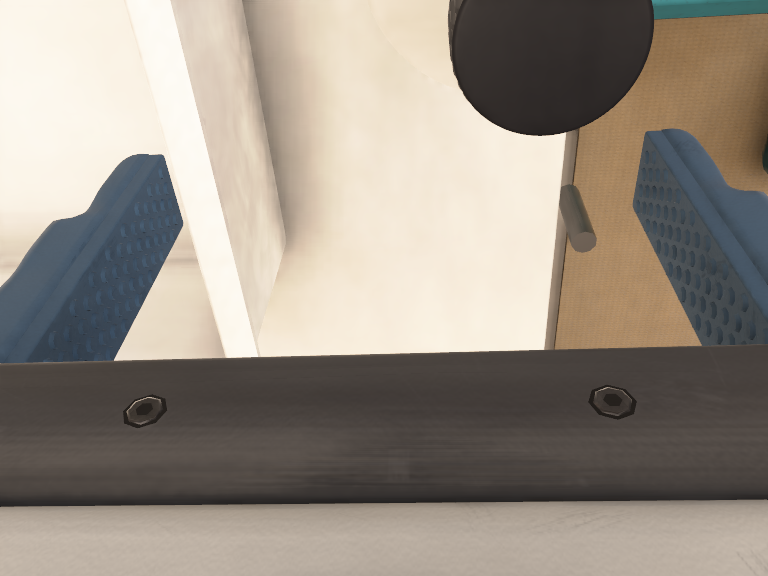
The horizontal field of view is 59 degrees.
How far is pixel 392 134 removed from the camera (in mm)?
419

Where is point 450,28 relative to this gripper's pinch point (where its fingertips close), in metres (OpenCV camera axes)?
(0.009, -0.025, -0.029)

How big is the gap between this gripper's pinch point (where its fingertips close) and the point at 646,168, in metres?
0.056

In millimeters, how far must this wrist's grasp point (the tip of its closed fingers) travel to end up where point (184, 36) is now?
169

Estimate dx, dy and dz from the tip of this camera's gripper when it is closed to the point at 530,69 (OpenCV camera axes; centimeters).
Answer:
(2.4, -1.6, -3.1)

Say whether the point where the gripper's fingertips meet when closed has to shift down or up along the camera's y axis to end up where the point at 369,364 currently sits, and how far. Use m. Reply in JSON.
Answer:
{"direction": "down", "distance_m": 0.035}

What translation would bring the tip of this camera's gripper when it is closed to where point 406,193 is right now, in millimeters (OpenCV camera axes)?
(11, -36, 282)

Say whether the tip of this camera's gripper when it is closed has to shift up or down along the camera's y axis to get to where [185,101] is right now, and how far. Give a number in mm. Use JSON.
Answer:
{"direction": "up", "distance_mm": 47}

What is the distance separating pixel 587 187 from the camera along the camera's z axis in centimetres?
143.8

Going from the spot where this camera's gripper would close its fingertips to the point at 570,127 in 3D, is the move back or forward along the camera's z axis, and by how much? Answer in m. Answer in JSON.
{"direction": "back", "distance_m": 0.024}

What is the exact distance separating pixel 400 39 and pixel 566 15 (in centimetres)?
8.6

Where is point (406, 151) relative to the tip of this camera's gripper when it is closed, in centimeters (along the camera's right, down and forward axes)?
(1.0, -6.0, 26.4)

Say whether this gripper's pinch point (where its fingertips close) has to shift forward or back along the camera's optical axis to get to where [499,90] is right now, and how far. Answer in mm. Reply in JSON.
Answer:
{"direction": "back", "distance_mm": 28}

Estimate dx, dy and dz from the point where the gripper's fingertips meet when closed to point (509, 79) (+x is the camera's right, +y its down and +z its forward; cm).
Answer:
(2.1, -1.5, -3.0)

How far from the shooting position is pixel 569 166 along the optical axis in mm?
1430

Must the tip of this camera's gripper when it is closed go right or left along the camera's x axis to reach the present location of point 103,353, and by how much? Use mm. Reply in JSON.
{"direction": "left", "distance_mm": 57}

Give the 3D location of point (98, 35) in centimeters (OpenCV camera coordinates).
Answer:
(-16.2, -14.3, 38.3)

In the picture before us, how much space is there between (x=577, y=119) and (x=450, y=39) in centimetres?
3.0

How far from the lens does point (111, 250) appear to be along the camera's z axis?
13.0cm
